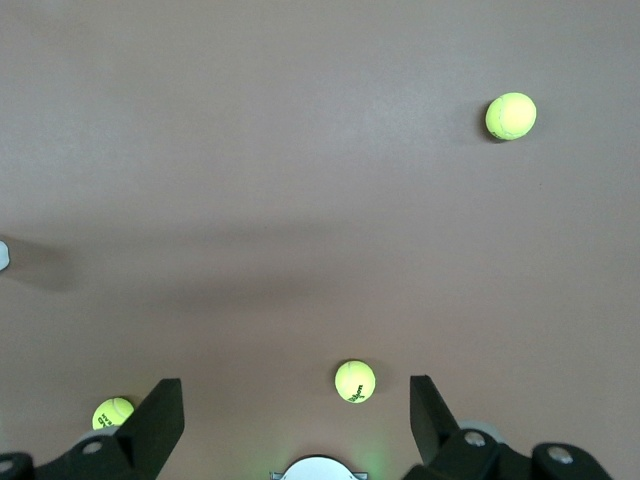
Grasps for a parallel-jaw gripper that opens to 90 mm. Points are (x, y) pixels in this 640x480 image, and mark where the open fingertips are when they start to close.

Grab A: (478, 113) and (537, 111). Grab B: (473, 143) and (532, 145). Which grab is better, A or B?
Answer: A

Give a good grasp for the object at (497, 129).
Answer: [[502, 88], [511, 145]]

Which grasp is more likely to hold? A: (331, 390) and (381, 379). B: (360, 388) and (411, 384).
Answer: A

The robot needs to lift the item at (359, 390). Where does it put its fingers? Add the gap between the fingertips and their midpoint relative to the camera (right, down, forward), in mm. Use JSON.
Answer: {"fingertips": [[330, 379], [379, 377]], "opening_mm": 86, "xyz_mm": [56, 237, 670]}

